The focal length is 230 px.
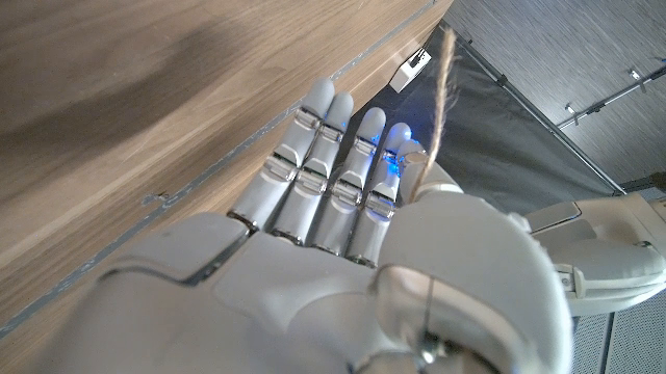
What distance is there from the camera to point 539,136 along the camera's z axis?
82.1 centimetres

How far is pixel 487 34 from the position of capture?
1.650 m

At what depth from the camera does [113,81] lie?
0.412ft

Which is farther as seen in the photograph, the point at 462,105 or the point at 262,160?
the point at 462,105

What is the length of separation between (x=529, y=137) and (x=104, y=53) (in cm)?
106.0

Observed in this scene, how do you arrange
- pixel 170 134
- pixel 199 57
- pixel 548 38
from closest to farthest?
pixel 199 57, pixel 170 134, pixel 548 38

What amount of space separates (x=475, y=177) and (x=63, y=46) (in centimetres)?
82.4

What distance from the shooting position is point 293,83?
28.0cm

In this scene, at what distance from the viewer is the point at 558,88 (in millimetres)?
1586

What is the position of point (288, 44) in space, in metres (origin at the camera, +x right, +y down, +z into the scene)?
(-0.046, -0.133, 0.219)

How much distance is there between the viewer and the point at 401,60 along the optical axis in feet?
2.227

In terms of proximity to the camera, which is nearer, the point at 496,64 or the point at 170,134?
the point at 170,134

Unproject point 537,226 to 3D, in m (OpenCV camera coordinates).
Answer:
(0.198, 0.029, 0.228)

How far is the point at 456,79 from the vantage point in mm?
816

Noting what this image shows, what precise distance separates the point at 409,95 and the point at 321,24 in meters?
0.620

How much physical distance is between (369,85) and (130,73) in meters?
0.539

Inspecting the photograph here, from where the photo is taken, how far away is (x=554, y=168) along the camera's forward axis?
2.612 feet
